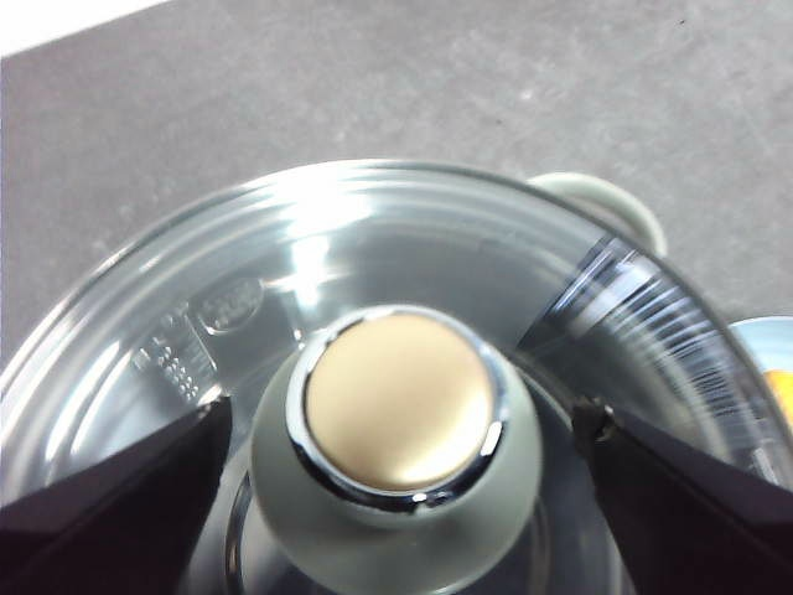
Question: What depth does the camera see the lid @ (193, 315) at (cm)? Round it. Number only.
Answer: 20

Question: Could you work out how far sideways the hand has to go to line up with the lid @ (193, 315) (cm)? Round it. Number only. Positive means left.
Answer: 8

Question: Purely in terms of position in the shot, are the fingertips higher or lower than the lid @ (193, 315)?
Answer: lower

